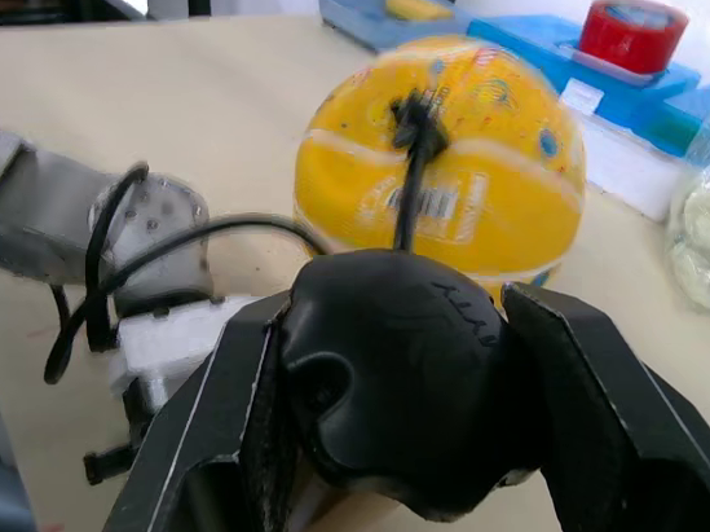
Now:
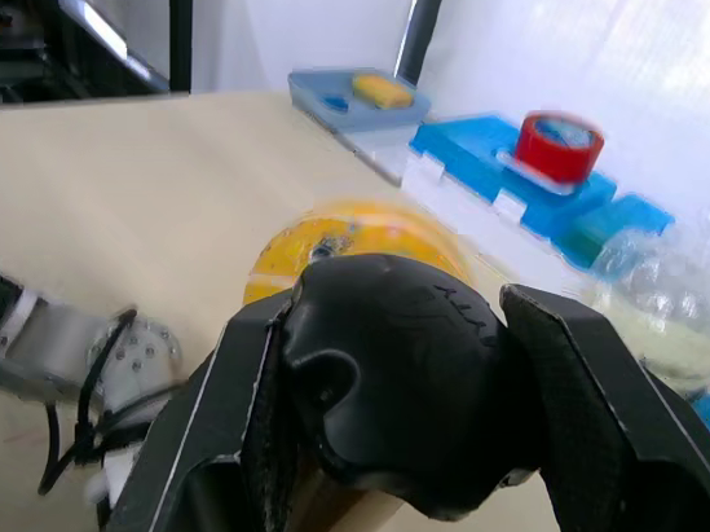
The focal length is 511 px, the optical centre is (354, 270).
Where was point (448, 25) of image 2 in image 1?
out of view
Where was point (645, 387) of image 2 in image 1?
on the gripper
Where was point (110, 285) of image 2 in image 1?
hidden
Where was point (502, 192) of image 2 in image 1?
[571, 83]
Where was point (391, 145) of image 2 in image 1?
hidden
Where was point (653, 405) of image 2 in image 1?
on the gripper
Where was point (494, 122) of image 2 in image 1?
[552, 19]
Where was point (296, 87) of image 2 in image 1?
[329, 2]
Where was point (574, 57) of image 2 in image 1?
out of view
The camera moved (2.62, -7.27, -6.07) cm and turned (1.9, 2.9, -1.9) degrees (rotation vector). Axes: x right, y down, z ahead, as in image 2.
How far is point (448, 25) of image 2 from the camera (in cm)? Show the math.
In image 1: out of view, so can't triangulate
Depth ~ 95.1 cm
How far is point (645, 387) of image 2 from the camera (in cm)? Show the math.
In image 1: it moves with the camera, so can't triangulate
Depth ~ 6.2 cm
